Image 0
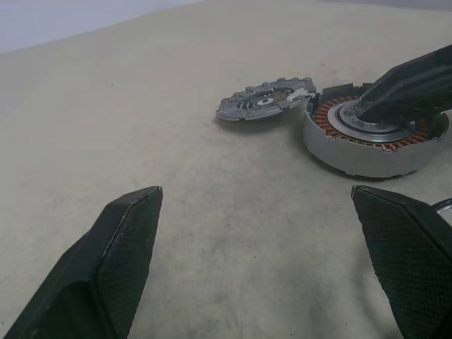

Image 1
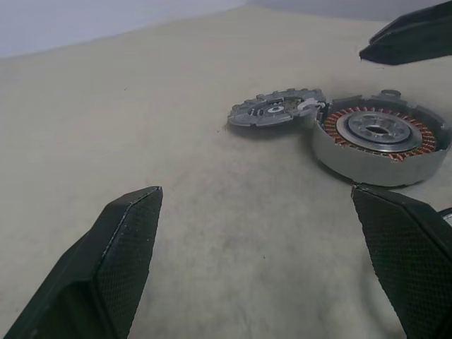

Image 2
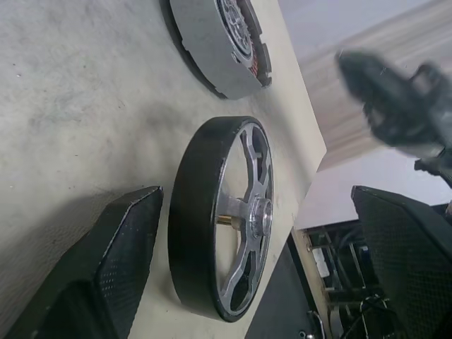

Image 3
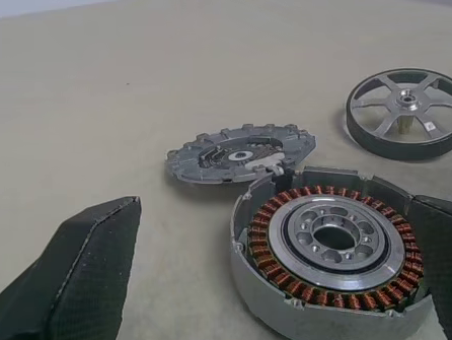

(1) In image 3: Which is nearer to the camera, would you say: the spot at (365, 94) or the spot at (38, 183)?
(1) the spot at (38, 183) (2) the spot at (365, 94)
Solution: 1
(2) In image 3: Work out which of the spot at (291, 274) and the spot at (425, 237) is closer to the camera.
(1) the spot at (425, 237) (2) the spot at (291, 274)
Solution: 1
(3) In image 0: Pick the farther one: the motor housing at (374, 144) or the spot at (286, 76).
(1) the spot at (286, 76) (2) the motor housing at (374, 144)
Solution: 1
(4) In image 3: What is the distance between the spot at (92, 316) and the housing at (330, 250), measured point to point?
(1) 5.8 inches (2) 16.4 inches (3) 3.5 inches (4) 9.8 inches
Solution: 3
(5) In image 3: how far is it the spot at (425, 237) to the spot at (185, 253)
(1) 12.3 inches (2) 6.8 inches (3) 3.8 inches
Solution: 3
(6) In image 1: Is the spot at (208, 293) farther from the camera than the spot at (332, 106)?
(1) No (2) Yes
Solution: 1
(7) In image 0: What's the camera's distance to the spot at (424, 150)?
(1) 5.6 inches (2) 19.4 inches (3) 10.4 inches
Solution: 1
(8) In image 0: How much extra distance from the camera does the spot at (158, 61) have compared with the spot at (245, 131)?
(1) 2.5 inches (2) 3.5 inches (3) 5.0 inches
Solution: 3
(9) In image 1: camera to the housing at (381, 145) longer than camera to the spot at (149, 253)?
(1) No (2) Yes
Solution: 2
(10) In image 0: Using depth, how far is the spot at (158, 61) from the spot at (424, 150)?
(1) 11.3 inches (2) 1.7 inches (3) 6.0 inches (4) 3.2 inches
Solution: 1
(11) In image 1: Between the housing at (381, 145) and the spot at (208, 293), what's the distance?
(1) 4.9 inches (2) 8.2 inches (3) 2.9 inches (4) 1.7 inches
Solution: 1
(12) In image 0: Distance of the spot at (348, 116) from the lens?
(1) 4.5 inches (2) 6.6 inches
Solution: 2
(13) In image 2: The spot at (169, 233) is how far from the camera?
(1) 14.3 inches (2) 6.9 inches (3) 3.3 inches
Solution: 3
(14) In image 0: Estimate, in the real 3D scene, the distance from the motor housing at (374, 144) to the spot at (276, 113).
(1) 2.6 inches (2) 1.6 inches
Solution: 1
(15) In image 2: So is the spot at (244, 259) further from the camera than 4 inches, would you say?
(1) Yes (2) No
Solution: 1
